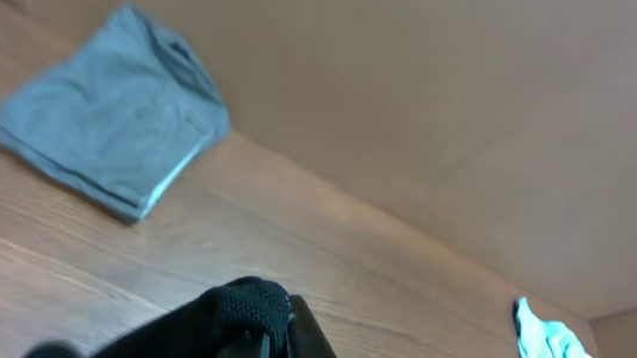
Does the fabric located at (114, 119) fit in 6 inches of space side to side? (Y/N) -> N
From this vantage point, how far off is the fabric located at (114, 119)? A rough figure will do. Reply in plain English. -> Approximately 23 inches.
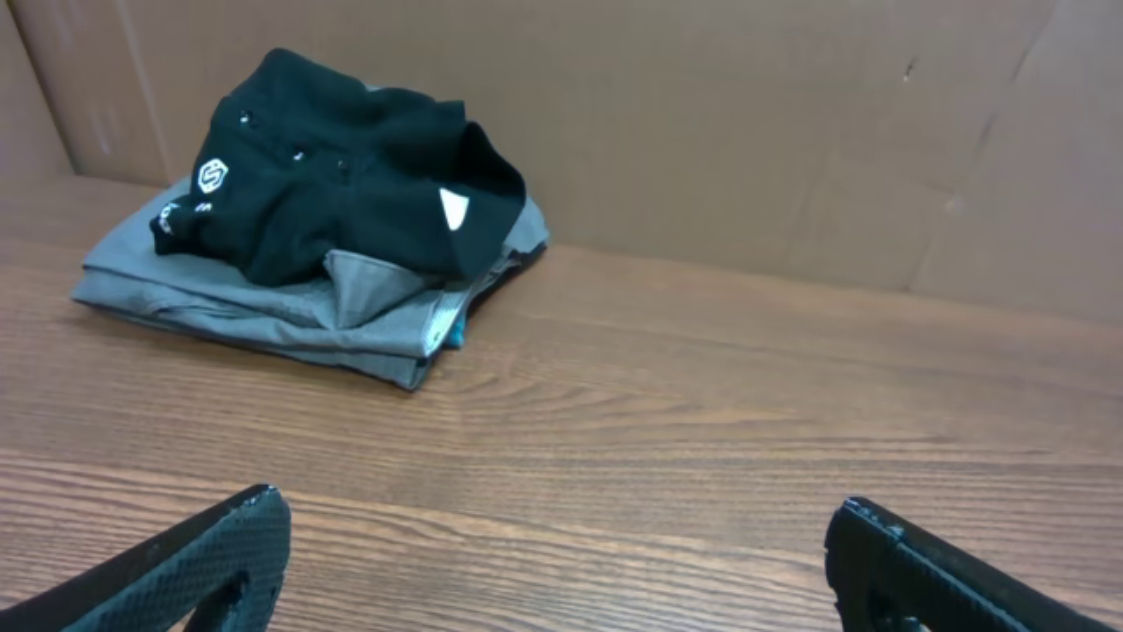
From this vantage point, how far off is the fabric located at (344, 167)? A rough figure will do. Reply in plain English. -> Approximately 17 inches.
